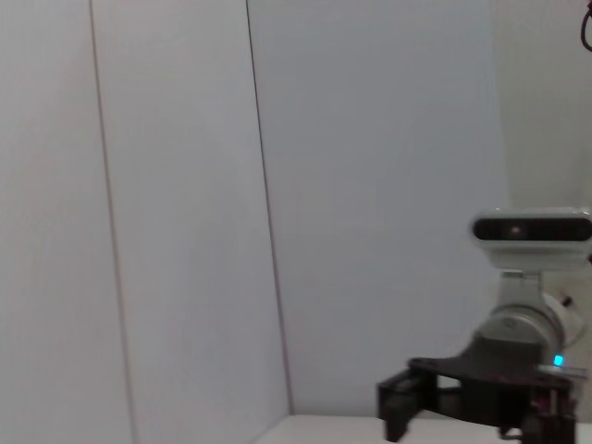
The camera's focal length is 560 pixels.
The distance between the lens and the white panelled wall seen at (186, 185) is 74 cm.
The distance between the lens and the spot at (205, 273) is 76 cm.
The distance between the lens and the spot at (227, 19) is 92 cm.
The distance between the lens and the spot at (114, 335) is 58 cm.
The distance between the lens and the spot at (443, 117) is 89 cm.
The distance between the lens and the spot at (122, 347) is 59 cm.
